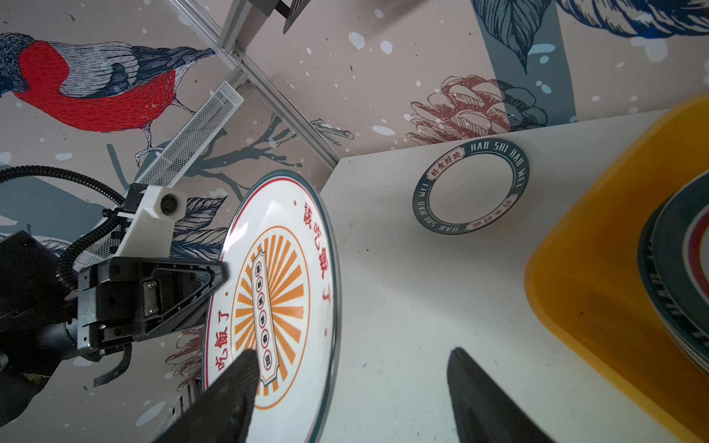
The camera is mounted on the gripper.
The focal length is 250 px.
> Looking at this image, if the gripper moves 70 cm forward, will the fingertips travel beyond the plate seen at (x=471, y=185)?
A: Yes
B: No
A
> To get the plate seen at (x=471, y=185) over to the yellow bin seen at (x=587, y=296), would it have to go right or left in the image?
A: left
B: right
B
> Judging by the image, which way, down or up, should the plate seen at (x=471, y=185) go to reach the yellow bin seen at (x=587, y=296)?
A: up
B: down
B
